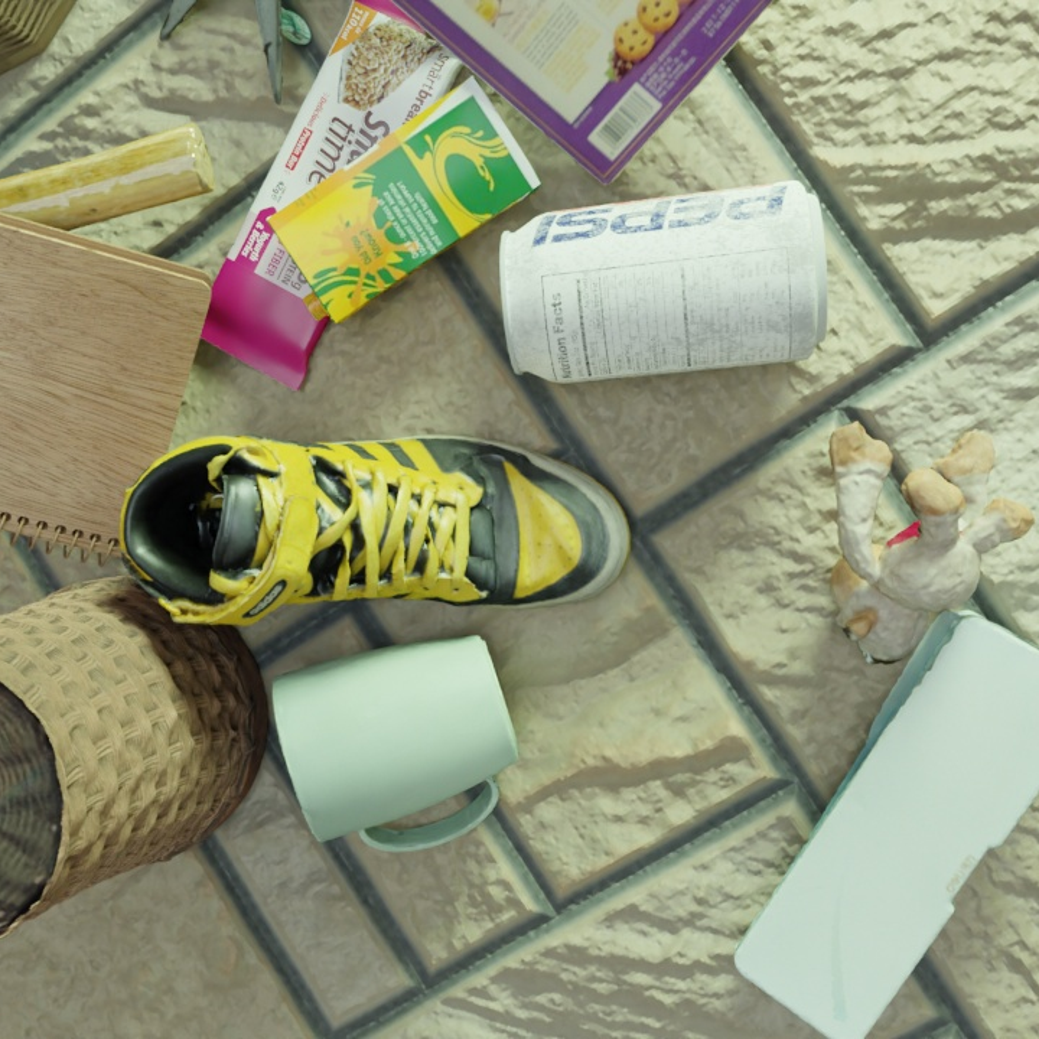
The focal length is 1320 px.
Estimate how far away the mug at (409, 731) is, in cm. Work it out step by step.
Endpoints: (289, 779), (511, 718)
Real size ≈ 11.2 cm
Size in pixels = sqrt((511 - 289)^2 + (779 - 718)^2) = 230 px
Distance = focal length * real size / size in pixels = 1320 * 11.2 / 230 = 64.3 cm
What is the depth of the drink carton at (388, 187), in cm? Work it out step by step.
Endpoints: (299, 272), (509, 130)
Real size ≈ 12.1 cm
Size in pixels = sqrt((509 - 299)^2 + (272 - 130)^2) = 254 px
Distance = focal length * real size / size in pixels = 1320 * 12.1 / 254 = 62.9 cm
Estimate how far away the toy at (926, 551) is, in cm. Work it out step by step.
Endpoints: (869, 434), (871, 663)
Real size ≈ 10.2 cm
Size in pixels = sqrt((871 - 869)^2 + (663 - 434)^2) = 229 px
Distance = focal length * real size / size in pixels = 1320 * 10.2 / 229 = 58.8 cm
